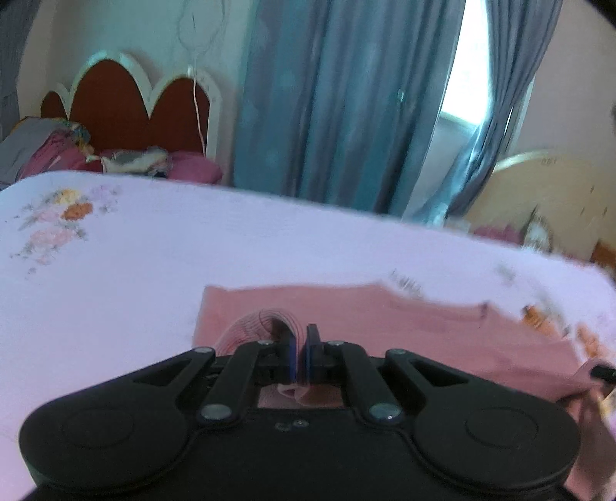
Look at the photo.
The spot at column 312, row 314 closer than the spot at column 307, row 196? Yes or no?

yes

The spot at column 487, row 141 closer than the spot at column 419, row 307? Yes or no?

no

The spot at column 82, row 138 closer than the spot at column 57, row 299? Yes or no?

no

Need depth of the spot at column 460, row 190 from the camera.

~115.7cm

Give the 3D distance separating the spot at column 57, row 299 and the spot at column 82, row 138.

~144.4cm

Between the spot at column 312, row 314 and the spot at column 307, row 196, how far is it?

~108.2cm

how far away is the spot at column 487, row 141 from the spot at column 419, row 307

~116.7cm

